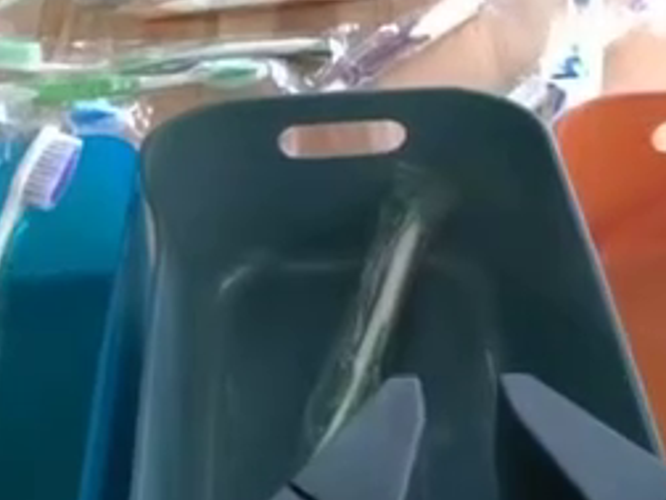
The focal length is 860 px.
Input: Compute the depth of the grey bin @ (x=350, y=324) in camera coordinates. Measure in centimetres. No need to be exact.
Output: That's 33cm.
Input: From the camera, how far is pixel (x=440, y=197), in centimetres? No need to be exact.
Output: Depth: 34cm.
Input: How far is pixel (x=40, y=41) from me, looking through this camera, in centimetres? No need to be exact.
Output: Its depth is about 48cm.
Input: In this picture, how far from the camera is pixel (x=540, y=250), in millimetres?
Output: Somewhere near 296mm.
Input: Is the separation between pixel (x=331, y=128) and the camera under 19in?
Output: yes
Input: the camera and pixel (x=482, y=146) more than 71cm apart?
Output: no
